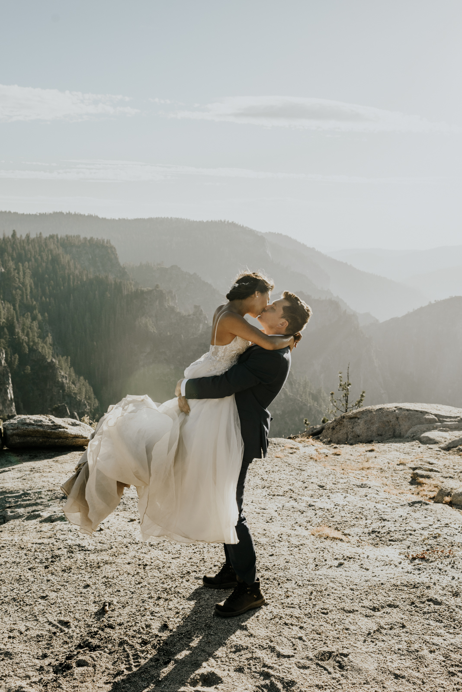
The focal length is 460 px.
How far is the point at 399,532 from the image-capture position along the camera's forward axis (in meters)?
5.73

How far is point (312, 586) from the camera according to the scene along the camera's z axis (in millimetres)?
4301

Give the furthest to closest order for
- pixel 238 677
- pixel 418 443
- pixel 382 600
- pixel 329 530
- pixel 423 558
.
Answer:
pixel 418 443 → pixel 329 530 → pixel 423 558 → pixel 382 600 → pixel 238 677

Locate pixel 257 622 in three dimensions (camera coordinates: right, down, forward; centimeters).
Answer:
(21, 223, 372)

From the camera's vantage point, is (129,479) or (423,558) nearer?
(129,479)

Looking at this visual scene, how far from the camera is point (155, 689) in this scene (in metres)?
3.02

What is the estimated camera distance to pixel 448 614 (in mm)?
3795

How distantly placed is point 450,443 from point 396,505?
4.68 meters

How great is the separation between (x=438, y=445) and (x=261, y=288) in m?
9.15

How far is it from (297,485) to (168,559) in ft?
12.2

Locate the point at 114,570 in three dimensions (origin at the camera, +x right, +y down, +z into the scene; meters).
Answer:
(-1.15, 2.23, 4.58)

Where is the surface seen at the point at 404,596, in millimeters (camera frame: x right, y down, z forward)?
(1541, 2226, 4102)

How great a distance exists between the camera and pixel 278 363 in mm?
3416

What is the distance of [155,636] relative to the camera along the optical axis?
3588 mm

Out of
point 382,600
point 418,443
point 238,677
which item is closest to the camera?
point 238,677

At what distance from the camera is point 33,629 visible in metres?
3.67

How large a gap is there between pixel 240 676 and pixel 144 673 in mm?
661

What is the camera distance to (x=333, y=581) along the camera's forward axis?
4395 mm

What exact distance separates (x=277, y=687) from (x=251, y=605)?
84 centimetres

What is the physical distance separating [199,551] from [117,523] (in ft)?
4.47

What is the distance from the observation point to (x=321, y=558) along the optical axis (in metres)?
4.94

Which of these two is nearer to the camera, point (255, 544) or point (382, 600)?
point (382, 600)

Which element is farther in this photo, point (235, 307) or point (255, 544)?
point (255, 544)
